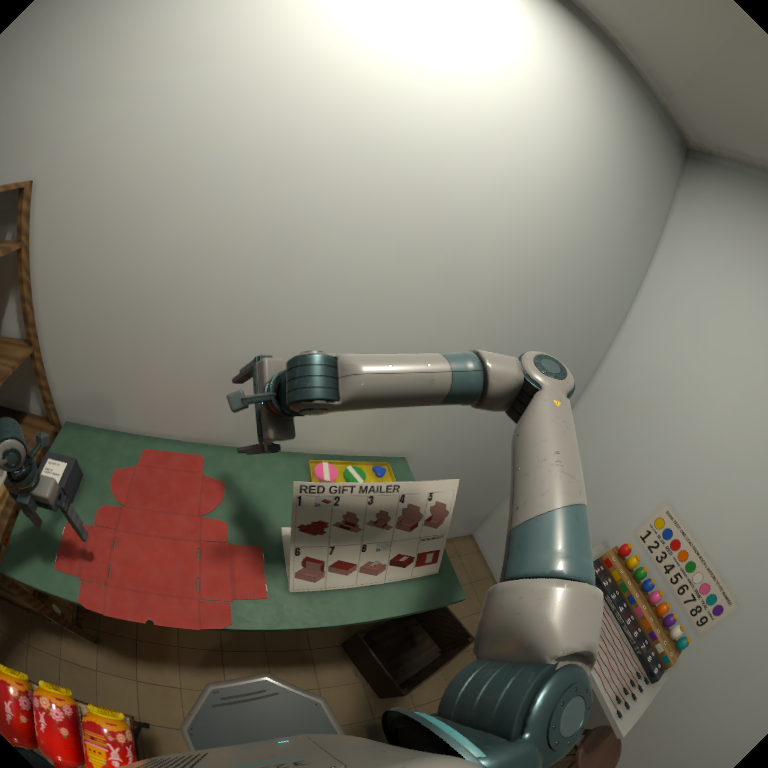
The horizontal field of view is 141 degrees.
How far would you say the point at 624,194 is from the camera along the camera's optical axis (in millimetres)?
757

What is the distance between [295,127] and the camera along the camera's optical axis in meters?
0.496

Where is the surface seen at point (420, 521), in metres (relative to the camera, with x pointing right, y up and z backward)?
(0.092, -0.347, -0.736)

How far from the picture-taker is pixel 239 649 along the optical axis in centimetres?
89.6

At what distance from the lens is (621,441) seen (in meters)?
1.092

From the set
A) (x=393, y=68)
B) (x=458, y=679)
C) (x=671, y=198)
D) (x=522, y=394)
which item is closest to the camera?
(x=458, y=679)

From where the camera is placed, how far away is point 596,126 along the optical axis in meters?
0.593

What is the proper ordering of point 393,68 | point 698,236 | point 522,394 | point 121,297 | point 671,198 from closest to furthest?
point 522,394
point 393,68
point 121,297
point 698,236
point 671,198

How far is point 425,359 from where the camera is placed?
1.346 feet

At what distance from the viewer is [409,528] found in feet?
2.377

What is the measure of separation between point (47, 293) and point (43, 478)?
0.545 m

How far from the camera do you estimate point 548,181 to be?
0.695 m

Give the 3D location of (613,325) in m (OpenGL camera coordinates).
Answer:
(1.024, 0.261, -1.119)

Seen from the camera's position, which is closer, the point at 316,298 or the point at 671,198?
the point at 316,298

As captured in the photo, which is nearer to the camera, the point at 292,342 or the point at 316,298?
the point at 316,298

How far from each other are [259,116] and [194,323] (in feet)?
1.713

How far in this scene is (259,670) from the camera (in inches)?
33.35

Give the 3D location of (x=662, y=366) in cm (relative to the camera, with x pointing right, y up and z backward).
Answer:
(116.1, 7.3, -93.9)

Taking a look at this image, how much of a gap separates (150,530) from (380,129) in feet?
3.665

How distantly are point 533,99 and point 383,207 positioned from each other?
22.25 inches

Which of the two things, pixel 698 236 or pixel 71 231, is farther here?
pixel 698 236

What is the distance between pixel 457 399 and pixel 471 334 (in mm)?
575

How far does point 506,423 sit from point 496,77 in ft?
4.100
